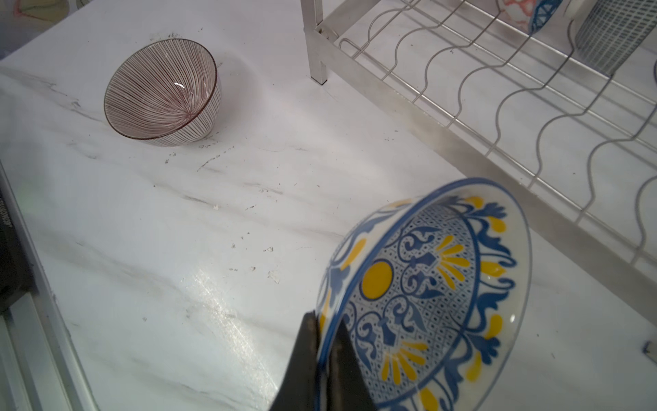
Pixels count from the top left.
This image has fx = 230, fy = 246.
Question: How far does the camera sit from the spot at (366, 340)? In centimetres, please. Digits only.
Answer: 12.3

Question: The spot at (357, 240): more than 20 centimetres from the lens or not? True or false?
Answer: false

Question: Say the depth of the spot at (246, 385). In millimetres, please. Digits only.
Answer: 194

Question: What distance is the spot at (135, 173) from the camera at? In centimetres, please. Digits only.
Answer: 26.7

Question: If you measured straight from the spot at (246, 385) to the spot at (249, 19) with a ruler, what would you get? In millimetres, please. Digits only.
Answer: 412

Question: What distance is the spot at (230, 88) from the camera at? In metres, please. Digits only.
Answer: 0.294

